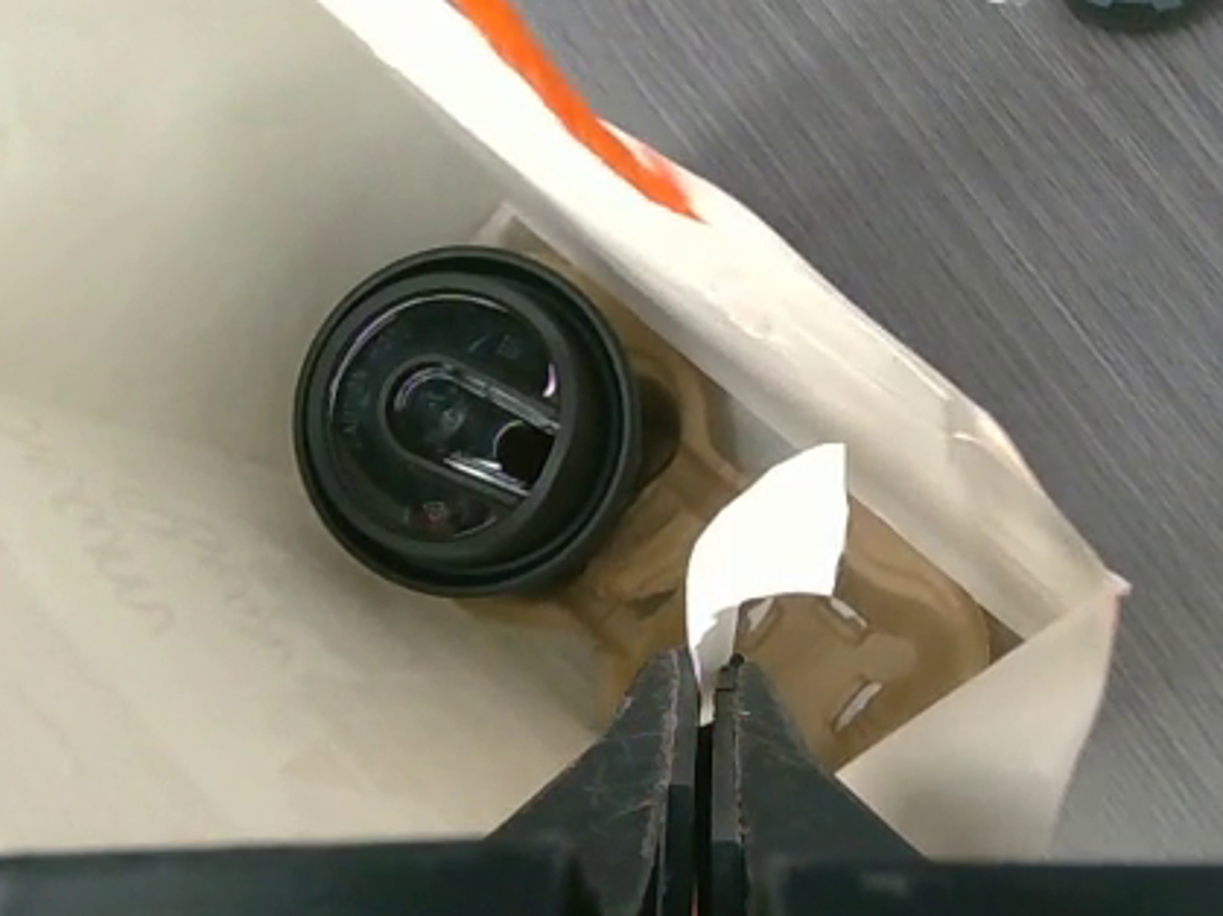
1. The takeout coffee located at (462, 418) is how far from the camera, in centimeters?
Depth: 28.0 cm.
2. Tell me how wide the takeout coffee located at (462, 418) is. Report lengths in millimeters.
Best guess: 85 mm.
